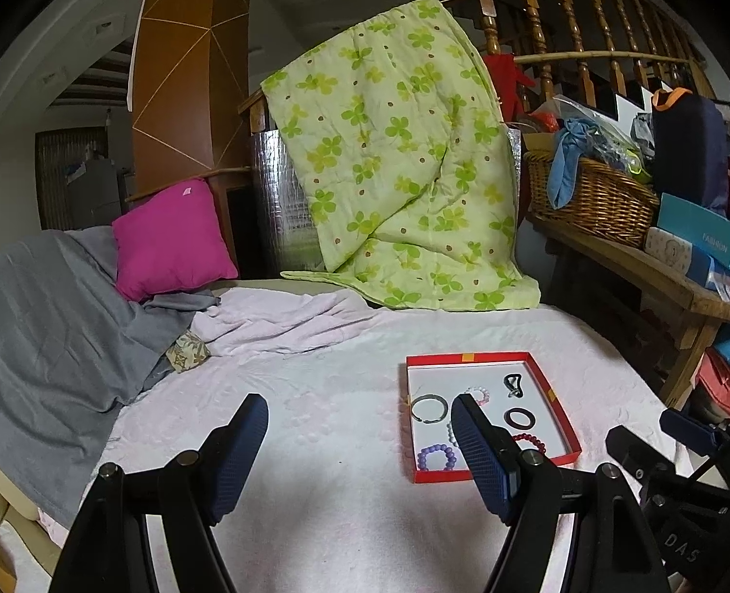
The surface at (609,255) and the surface at (246,489) are 36.6 in apart.
Looking at the surface at (379,318) and the surface at (439,261), the one further back is the surface at (439,261).
Measured from the camera, the surface at (197,95) is 28.4 in away.
Seen from the camera, of the surface at (539,178) and the surface at (246,489) the further one is the surface at (539,178).
The distance separating the surface at (539,178) and the surface at (379,318) is roughly 26.7 in.
A straight line from the surface at (197,95) to the surface at (439,261) would be 40.4 in long.
Looking through the camera, the surface at (107,290) is about 23.0 in away.
